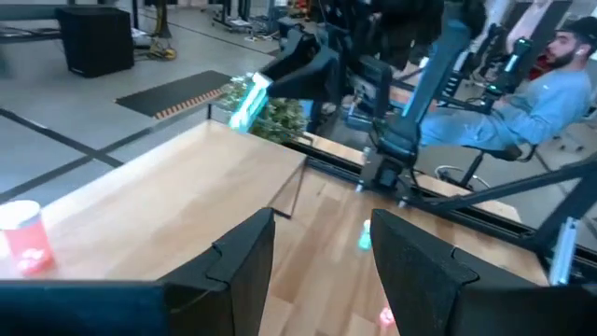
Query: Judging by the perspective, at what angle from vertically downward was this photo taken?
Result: 57 deg
